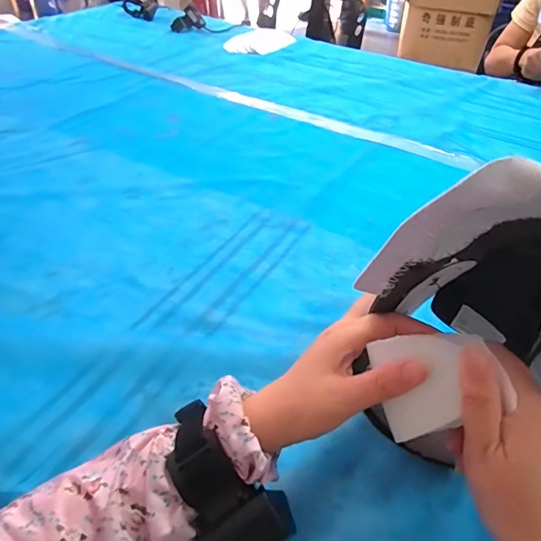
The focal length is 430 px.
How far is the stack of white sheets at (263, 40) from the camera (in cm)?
120.0
